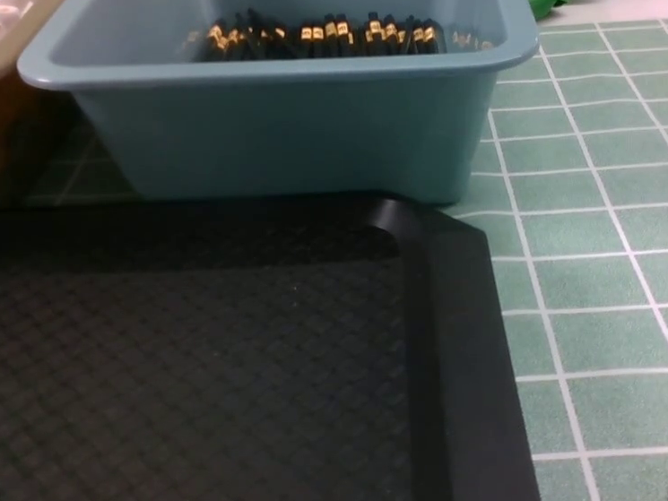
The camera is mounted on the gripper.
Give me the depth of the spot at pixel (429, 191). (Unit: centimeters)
42.7 cm
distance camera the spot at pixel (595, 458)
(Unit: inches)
11.5 in
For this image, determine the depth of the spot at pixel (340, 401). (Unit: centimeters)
31.7 cm
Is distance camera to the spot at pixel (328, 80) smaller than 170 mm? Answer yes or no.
no
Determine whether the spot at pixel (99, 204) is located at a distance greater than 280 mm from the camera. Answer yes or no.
yes
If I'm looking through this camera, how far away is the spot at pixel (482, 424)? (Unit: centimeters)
26.6 cm
